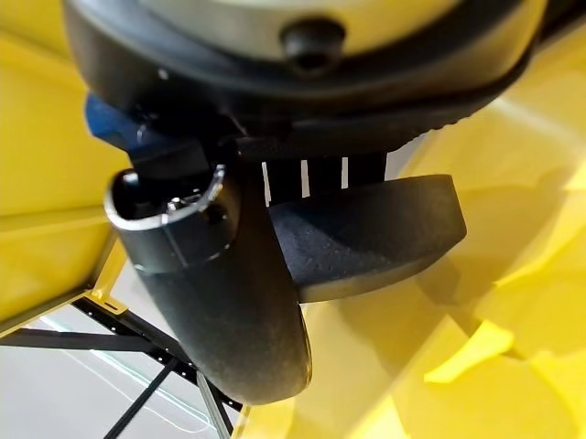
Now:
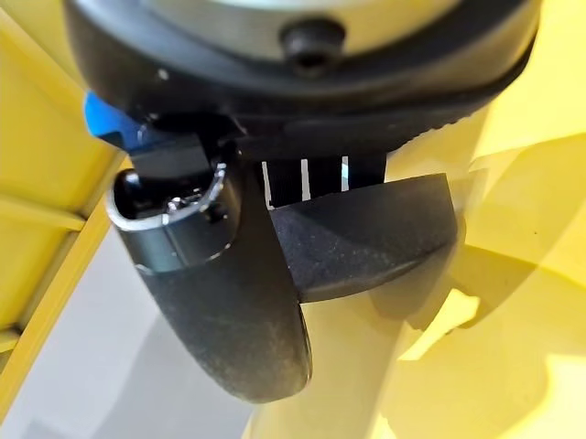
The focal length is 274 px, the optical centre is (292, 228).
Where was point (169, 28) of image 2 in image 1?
on the gripper
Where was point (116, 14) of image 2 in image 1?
on the gripper
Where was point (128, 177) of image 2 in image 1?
on the gripper
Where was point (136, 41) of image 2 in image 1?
on the gripper
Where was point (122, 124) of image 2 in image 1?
on the gripper
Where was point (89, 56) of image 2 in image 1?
on the gripper
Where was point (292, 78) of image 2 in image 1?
on the gripper
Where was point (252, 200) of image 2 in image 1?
on the gripper
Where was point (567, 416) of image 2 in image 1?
out of view
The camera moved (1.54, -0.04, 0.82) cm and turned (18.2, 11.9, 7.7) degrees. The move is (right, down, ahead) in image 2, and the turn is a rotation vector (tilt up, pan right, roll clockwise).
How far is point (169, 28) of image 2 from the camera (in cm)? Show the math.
In image 1: it moves with the camera, so can't triangulate
Depth ≈ 4.0 cm
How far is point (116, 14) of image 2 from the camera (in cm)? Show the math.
In image 1: it moves with the camera, so can't triangulate
Depth ≈ 3.9 cm
